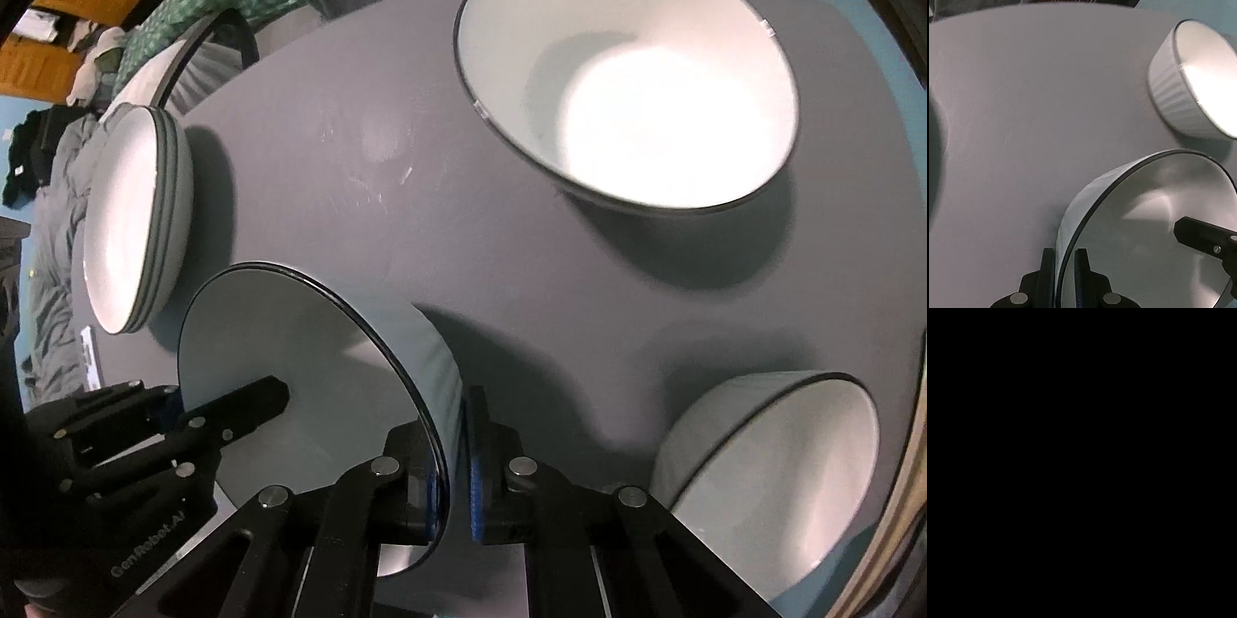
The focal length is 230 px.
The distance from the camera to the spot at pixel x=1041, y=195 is 0.187 m.
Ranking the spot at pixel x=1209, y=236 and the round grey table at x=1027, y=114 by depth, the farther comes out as the round grey table at x=1027, y=114.
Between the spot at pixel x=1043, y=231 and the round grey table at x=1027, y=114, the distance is 0.103 m.
